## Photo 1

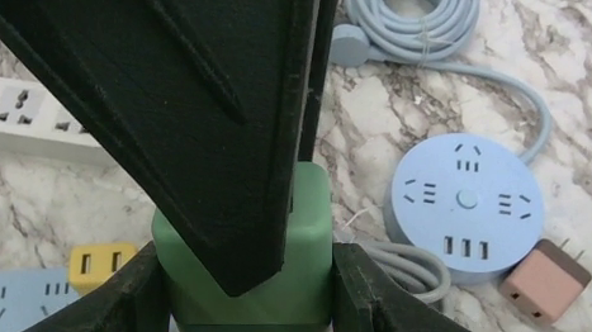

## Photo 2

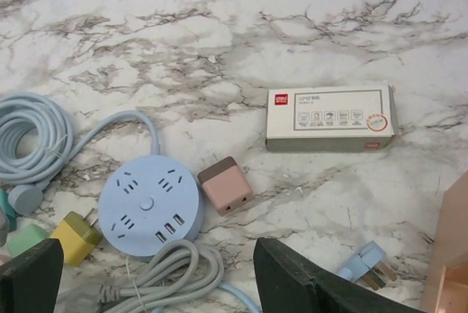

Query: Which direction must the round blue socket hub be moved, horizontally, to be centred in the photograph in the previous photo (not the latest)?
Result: Left.
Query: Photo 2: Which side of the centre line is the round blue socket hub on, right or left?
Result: Left.
